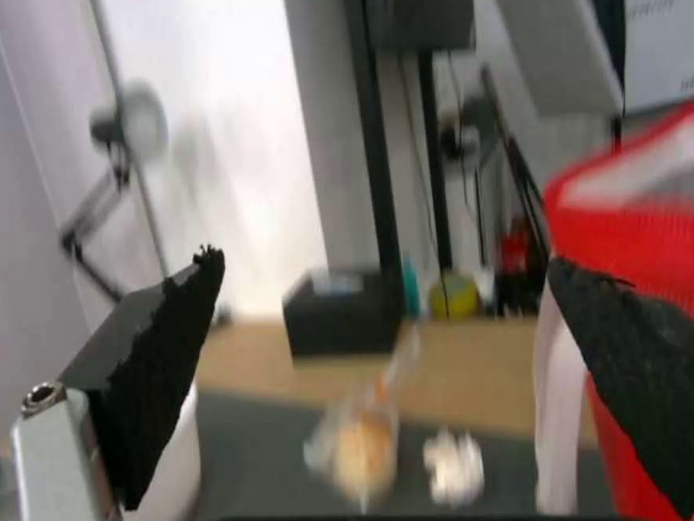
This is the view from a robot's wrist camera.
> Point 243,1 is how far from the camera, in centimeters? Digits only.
80.5
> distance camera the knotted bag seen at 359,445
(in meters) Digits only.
0.437
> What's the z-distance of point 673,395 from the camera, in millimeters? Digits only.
75
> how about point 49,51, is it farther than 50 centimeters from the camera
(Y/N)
Y.
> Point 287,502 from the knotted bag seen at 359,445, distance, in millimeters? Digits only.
104
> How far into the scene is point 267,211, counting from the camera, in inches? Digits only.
36.3
